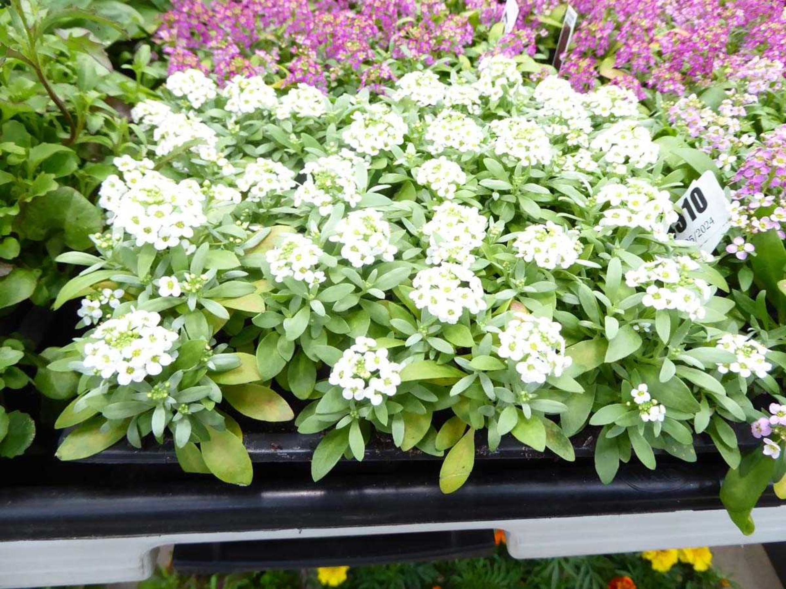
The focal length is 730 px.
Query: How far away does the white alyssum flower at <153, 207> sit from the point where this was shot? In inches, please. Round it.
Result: 11 in.
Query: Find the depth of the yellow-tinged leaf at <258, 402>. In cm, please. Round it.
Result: 28 cm.
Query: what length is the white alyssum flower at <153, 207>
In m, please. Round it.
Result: 0.04 m.
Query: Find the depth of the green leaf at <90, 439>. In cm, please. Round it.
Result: 27 cm.
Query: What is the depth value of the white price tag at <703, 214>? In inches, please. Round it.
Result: 13 in.
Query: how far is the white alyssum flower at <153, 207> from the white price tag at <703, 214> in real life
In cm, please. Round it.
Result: 23 cm.
